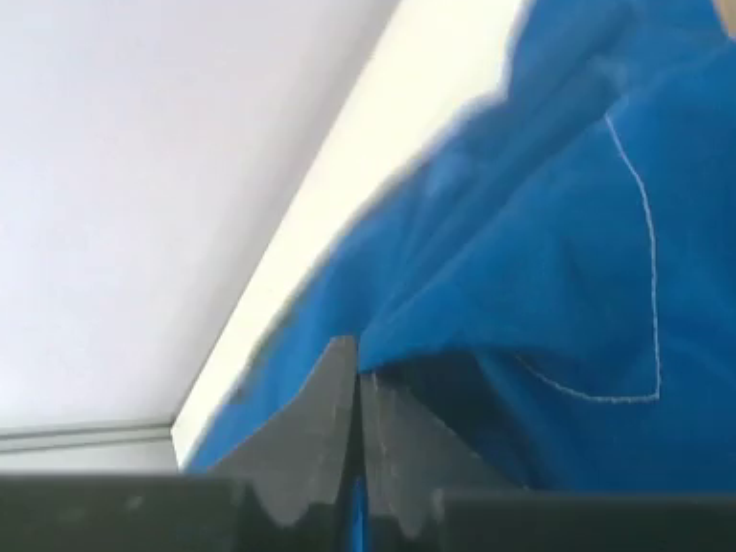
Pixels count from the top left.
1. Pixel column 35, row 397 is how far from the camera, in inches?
about 40.7 inches
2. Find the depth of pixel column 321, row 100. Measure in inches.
about 30.9 inches
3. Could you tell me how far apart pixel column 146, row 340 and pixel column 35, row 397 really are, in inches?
about 7.2 inches
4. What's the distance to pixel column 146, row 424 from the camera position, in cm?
about 119.5 centimeters
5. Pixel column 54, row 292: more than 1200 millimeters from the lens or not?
no
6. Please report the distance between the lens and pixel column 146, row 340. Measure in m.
about 1.014 meters
